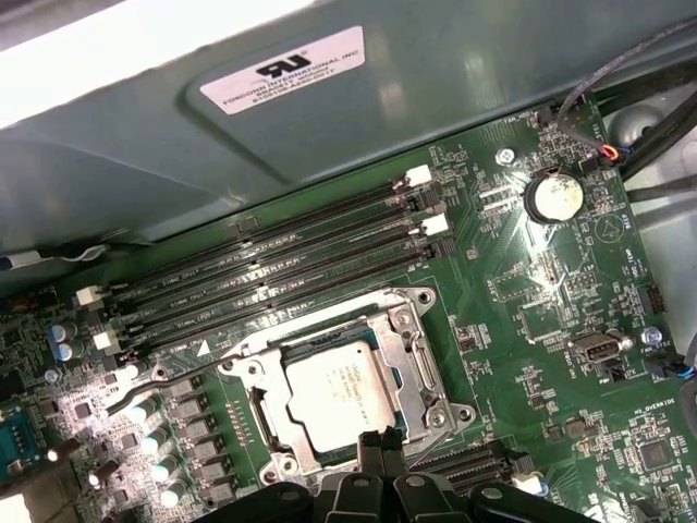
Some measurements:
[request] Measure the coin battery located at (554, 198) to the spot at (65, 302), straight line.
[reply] 0.224 m
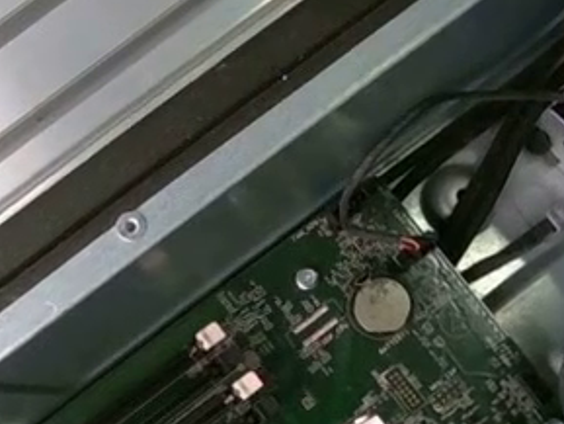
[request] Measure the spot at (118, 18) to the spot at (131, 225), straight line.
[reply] 0.206 m
